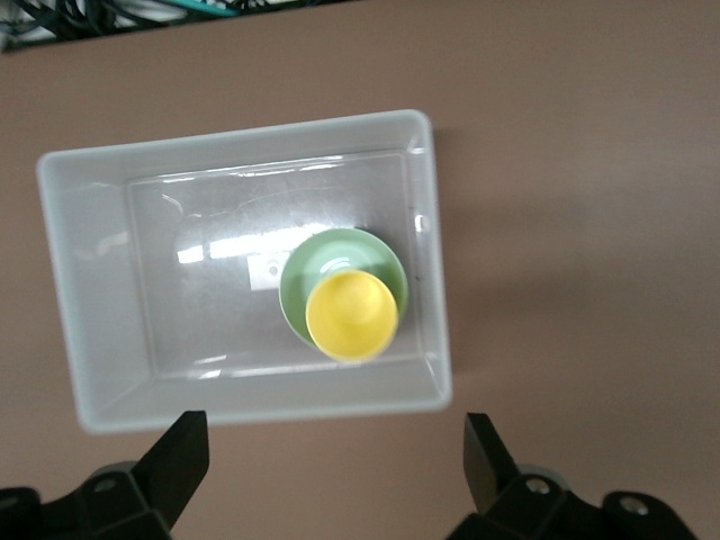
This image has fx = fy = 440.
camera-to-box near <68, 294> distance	0.370 m
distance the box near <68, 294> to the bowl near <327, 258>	0.234 m
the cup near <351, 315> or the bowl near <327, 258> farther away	the bowl
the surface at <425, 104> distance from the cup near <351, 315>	0.228 m
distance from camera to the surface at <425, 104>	0.438 m
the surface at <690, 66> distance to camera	0.424 m
